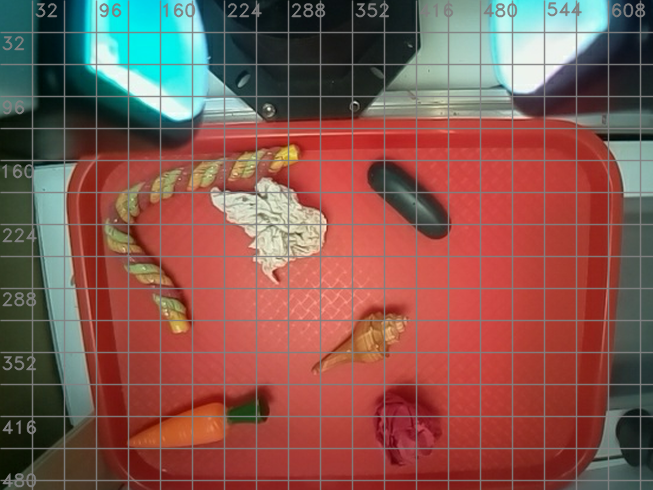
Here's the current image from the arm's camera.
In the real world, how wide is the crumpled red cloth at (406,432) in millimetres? ~46 millimetres
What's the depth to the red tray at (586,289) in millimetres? ~291 millimetres
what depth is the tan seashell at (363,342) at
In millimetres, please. ~277 millimetres
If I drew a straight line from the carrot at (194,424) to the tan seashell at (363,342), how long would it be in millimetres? ~147 millimetres
